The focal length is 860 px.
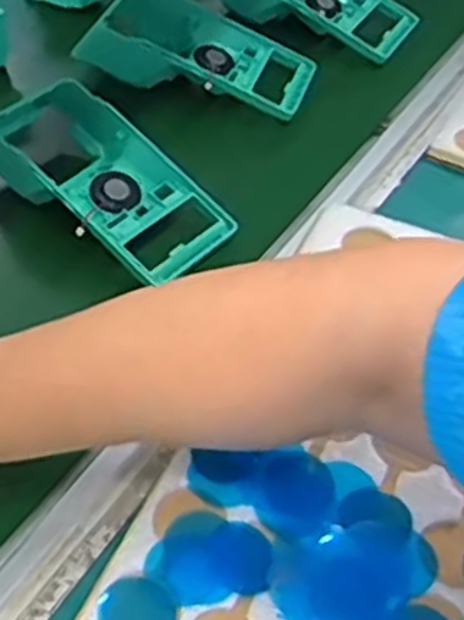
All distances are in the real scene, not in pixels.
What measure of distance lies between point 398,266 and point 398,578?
150 mm

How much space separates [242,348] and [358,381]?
4.9 centimetres

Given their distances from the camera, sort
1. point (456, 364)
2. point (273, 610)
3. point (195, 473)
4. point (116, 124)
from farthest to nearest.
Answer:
point (116, 124), point (195, 473), point (273, 610), point (456, 364)

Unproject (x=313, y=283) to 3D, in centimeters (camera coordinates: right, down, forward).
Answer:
(3.4, -1.1, 35.9)

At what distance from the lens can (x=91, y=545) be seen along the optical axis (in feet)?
1.400

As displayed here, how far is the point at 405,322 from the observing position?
1.140 ft

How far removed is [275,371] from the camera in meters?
0.365

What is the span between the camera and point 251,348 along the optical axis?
364mm

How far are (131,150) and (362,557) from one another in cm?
32.9

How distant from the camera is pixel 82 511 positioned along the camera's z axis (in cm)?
43.8

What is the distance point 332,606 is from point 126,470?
0.408 feet

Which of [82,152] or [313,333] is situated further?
[82,152]

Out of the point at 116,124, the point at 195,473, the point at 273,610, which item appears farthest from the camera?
the point at 116,124

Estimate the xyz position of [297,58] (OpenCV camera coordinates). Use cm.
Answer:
(5.6, -21.6, 73.3)

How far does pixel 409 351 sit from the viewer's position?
35.0cm

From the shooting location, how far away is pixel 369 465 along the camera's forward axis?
1.474ft

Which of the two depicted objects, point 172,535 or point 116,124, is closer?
point 172,535

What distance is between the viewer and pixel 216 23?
736mm

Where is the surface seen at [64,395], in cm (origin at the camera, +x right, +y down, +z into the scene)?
(-7.5, 3.8, 38.4)

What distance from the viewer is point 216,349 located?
1.205ft

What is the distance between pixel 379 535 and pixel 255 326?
0.131 metres

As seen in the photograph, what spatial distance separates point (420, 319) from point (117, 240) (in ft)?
0.887

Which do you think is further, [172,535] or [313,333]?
[172,535]
